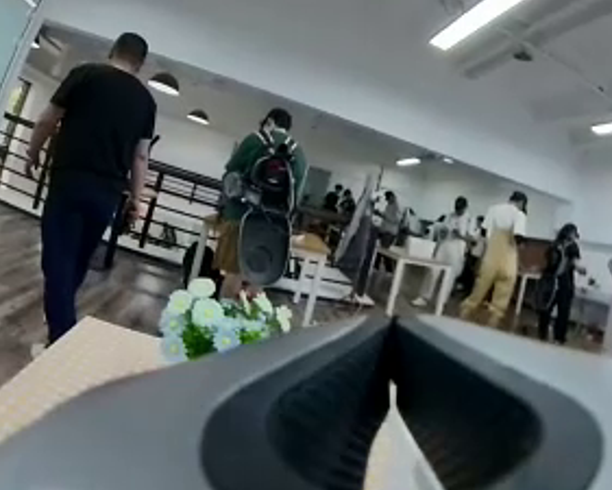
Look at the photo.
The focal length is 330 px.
further back: the surface at <608, 90> or the surface at <266, 184>: the surface at <608, 90>
viewer distance to the surface at <264, 255>: 1.97 m
farthest of the surface at <166, 7> and the surface at <530, 7>: the surface at <166, 7>
dist the surface at <388, 127> to the surface at <608, 90>: 2.95 m
depth to the surface at <388, 127>: 3.61 m
